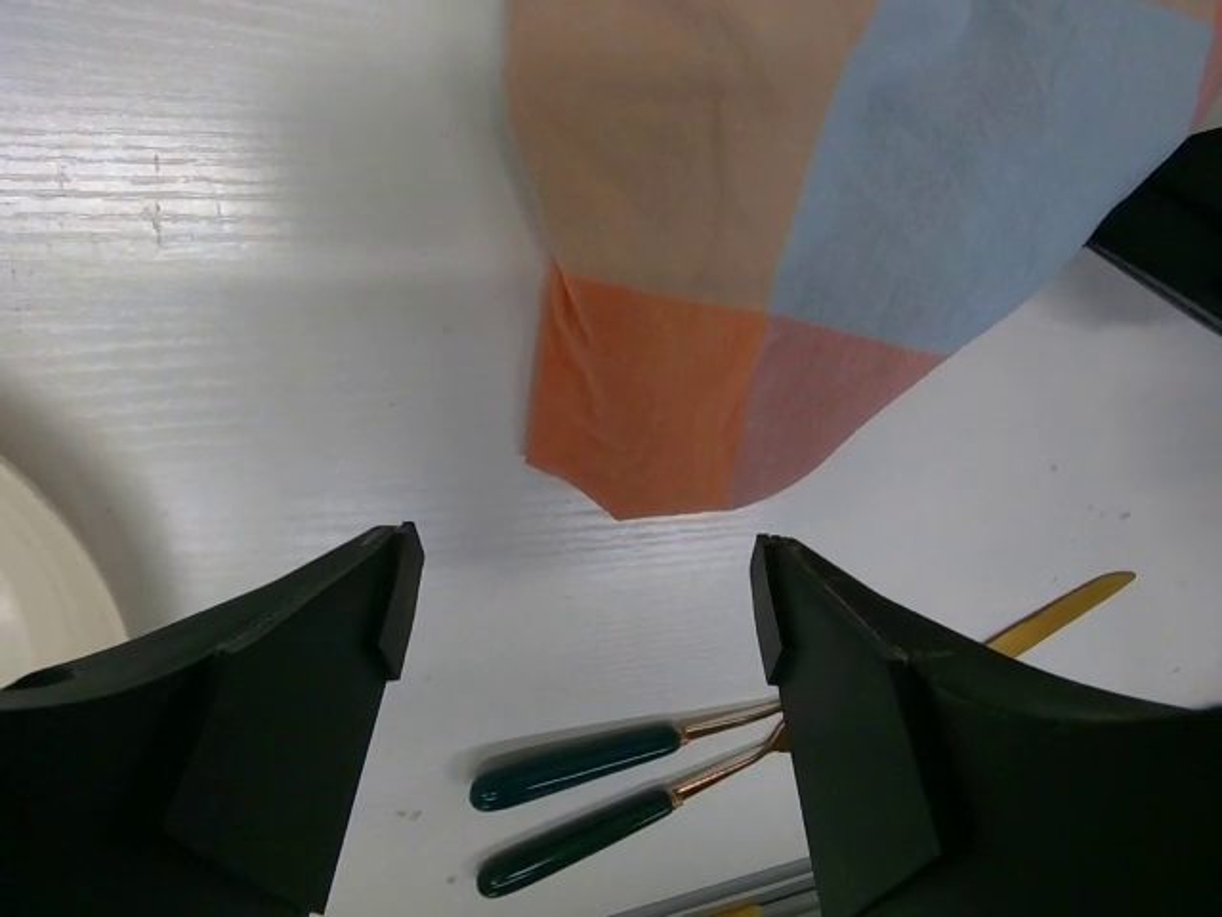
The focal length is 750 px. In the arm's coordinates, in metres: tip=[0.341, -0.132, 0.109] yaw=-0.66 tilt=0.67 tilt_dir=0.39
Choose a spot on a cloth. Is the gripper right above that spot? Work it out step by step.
Cloth: pixel (799, 195)
Going straight down, the gripper lands at: (484, 433)
Error right in the image ~ 0.093 m
Error up in the image ~ 0.070 m
Image right, in the arm's axes = (cos(yaw), sin(yaw)) = (cos(-0.66), sin(-0.66)) = (0.790, -0.613)
Image up, in the arm's axes = (-sin(yaw), cos(yaw)) = (0.613, 0.790)
Move = error right * image right + error up * image up = 0.093 * (0.790, -0.613) + 0.070 * (0.613, 0.790) = (0.116, -0.002) m
New position = tip + move = (0.341, -0.132) + (0.116, -0.002) = (0.457, -0.134) m
Distance to move = sqrt(0.116**2 + (-0.002)**2) = 0.116 m
Lined up (within 0.02 m)? 0.116 >= 0.02, so no
